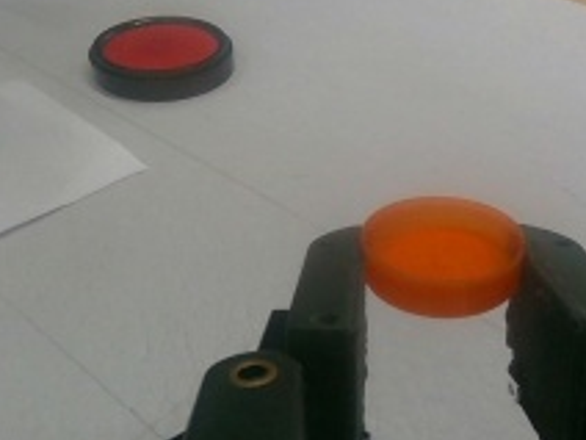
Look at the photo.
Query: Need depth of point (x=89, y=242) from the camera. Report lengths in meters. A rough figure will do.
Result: approx. 0.23 meters
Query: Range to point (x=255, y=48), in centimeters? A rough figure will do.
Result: approx. 34 centimeters
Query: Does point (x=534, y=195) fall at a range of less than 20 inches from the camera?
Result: yep
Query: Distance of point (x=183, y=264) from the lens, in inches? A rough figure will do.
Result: approx. 8 inches
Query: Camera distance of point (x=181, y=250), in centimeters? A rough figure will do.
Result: approx. 22 centimeters
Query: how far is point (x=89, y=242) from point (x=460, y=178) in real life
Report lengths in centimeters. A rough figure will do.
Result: approx. 15 centimeters
